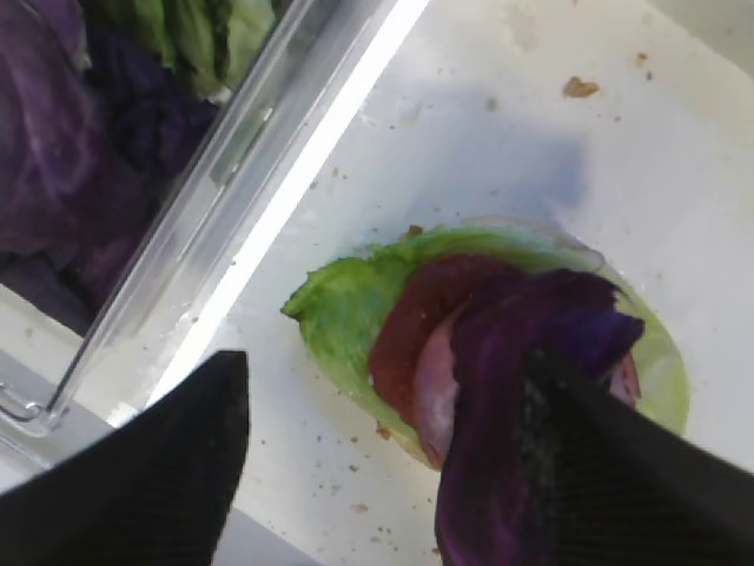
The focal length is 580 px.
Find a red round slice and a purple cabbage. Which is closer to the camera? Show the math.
Red round slice: at (443, 282), depth ≈ 17.5 cm
Purple cabbage: at (490, 521), depth ≈ 14.3 cm
Compare the depths: 14.3 < 17.5
Closer: purple cabbage
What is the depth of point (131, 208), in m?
0.18
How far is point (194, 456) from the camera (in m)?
0.09
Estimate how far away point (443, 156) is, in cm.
19.3
